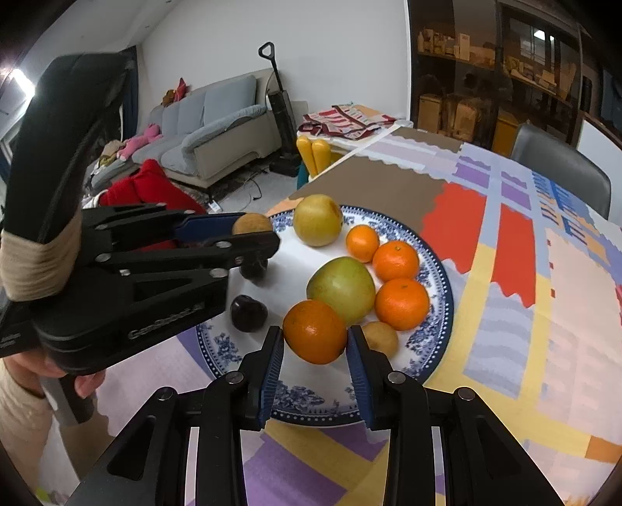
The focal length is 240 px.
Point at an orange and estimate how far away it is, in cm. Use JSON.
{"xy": [314, 331], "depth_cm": 11.0}
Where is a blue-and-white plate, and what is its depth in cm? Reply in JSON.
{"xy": [316, 396], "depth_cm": 13.8}
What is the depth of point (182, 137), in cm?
201.3
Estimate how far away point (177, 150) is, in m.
1.597
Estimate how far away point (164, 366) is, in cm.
16.8
